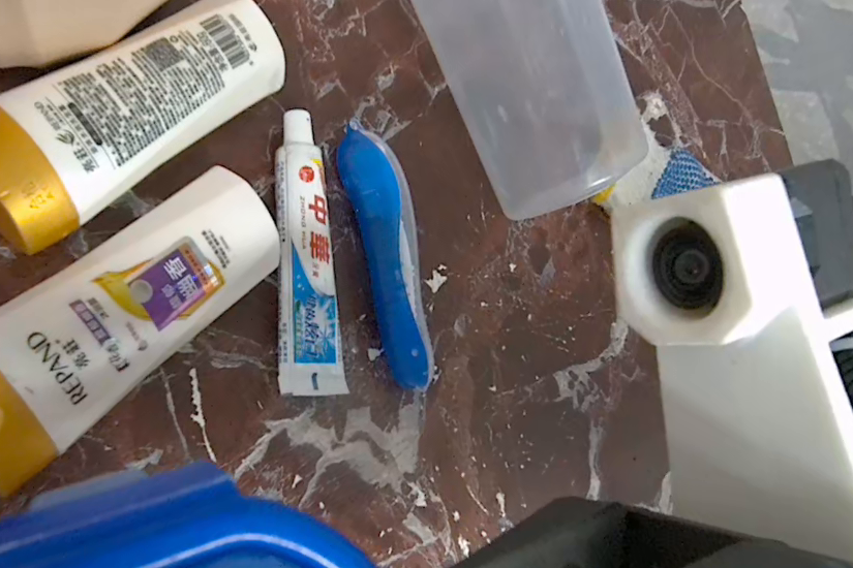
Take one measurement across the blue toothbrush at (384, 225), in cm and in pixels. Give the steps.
Real size ≈ 10.8 cm
Edge pixels: (360, 124), (424, 390)
Size in the image = √((424 − 360)² + (390 − 124)²) = 274 px
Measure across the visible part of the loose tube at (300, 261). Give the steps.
Real size ≈ 10.6 cm
Edge pixels: (285, 114), (314, 395)
Size in the image = √((314 − 285)² + (395 − 114)²) = 282 px
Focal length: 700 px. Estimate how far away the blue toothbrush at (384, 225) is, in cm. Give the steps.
Distance = focal length × real size / size in the image = 700 × 10.8 / 274 = 27.6 cm
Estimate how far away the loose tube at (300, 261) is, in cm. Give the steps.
Distance = focal length × real size / size in the image = 700 × 10.6 / 282 = 26.3 cm
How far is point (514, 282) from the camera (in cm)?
35.3
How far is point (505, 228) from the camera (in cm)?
35.6
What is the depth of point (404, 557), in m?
0.28
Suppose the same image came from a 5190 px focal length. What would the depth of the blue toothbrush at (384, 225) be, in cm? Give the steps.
Distance = focal length × real size / size in the image = 5190 × 10.8 / 274 = 204.6 cm
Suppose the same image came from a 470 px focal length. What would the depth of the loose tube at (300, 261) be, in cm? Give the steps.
Distance = focal length × real size / size in the image = 470 × 10.6 / 282 = 17.7 cm
